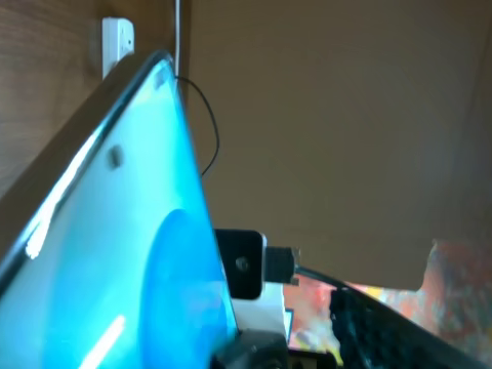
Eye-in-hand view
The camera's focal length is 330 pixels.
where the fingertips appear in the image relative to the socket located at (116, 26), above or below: below
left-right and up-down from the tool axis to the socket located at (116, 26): left by 5 in and up by 3 in
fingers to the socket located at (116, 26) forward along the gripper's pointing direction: 16 in
